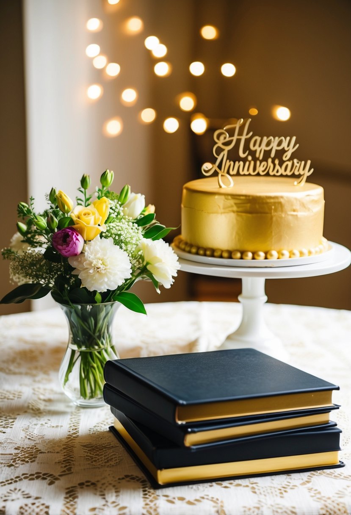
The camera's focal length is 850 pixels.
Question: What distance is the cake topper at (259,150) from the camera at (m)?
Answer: About 1.363 m.

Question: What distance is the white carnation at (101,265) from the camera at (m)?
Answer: About 0.988 m.

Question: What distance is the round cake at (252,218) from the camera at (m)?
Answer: About 1.202 m.

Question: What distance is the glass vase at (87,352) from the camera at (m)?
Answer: About 1.074 m.

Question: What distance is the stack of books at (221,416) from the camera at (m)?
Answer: About 0.865 m.

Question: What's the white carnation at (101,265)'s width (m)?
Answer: About 0.074 m.

